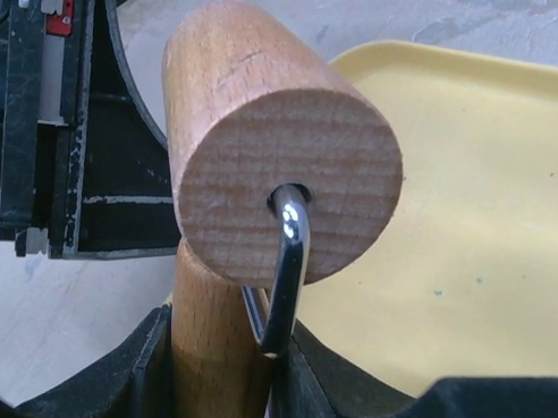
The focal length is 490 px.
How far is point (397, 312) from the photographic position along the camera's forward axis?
187 millimetres

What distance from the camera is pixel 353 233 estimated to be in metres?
0.07

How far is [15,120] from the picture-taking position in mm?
151

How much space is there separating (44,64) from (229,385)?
12.1 cm

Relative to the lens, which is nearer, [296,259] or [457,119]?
[296,259]

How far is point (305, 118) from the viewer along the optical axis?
0.212 ft

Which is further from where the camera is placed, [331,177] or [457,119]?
[457,119]

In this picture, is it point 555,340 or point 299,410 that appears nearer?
point 299,410

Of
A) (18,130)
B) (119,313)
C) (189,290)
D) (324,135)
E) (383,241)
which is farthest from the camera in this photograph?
(119,313)

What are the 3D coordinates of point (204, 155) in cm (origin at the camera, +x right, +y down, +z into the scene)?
(-1.0, -0.7, 6.4)

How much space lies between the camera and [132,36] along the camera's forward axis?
0.37 meters

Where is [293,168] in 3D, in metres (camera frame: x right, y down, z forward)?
(0.002, -0.005, 0.067)

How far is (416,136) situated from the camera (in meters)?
0.22

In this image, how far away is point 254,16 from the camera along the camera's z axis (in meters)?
0.10

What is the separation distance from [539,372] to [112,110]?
6.68 inches

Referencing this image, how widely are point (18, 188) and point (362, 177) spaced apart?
12.9cm

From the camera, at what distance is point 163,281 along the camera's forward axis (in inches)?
9.92

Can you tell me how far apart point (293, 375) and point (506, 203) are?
0.13 meters

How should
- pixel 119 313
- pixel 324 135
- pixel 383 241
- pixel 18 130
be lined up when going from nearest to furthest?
pixel 324 135
pixel 18 130
pixel 383 241
pixel 119 313

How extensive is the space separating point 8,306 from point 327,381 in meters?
0.29

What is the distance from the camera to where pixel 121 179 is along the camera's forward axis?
0.19 m

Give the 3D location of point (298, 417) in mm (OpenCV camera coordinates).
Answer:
(3, 35, 82)

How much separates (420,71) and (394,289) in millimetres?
101
